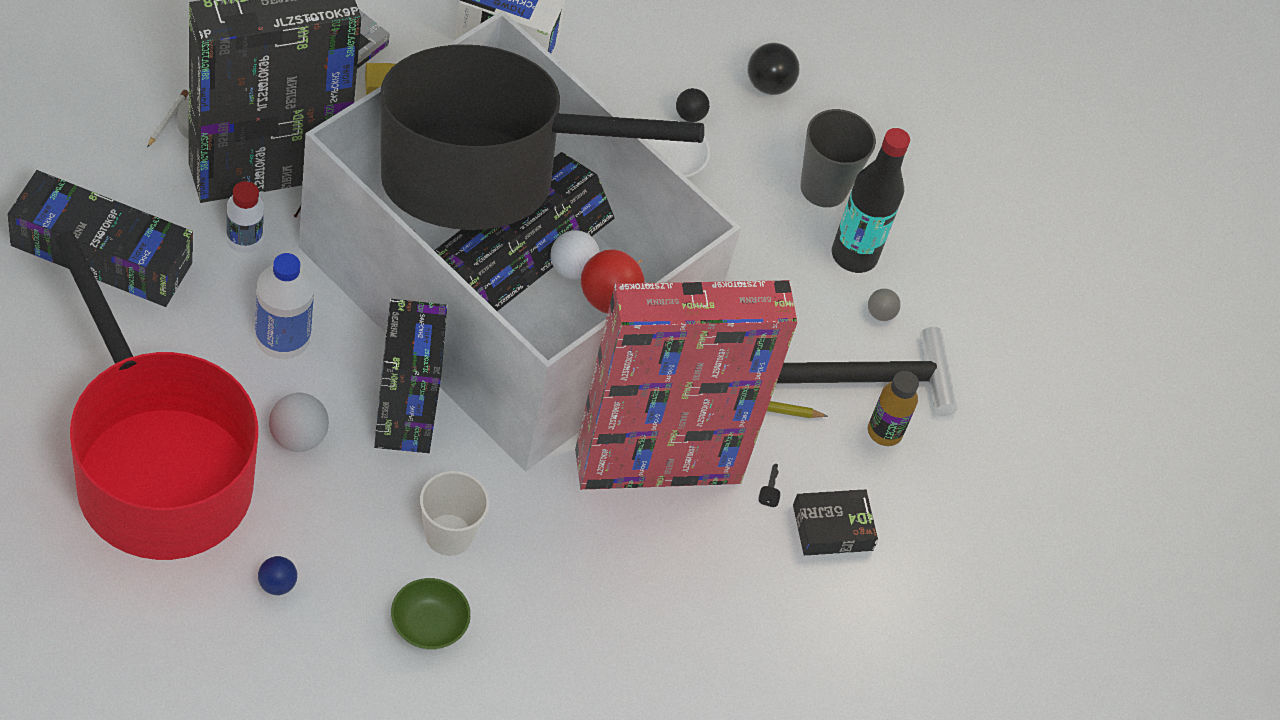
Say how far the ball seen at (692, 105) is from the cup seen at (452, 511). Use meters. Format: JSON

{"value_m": 0.66}

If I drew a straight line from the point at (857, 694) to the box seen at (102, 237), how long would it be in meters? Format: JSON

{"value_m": 1.00}

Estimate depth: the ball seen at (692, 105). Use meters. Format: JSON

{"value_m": 3.25}

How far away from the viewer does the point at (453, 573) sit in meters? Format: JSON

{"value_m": 2.88}

